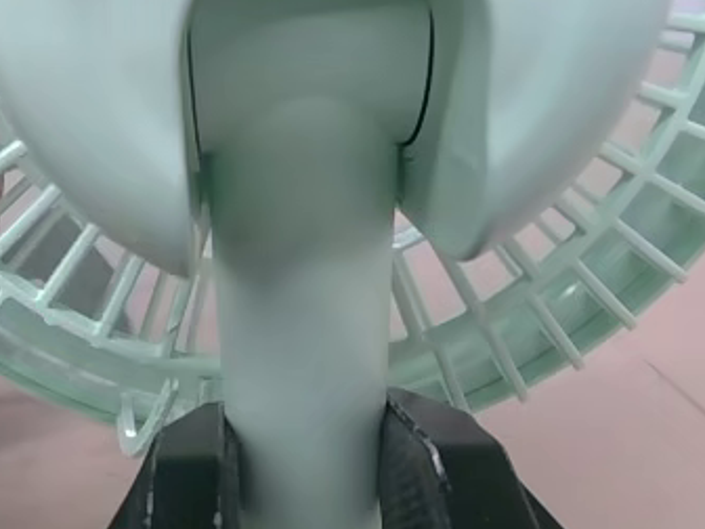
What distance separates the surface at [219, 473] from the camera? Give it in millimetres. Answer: Roughly 72mm.
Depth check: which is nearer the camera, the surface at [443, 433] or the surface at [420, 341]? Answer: The surface at [443, 433].
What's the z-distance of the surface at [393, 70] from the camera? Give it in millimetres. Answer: Roughly 70mm.
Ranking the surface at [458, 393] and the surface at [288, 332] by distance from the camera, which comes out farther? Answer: The surface at [458, 393].
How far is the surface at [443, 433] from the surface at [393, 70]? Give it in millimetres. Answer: Roughly 34mm.
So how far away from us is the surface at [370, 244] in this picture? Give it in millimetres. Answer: Roughly 78mm.
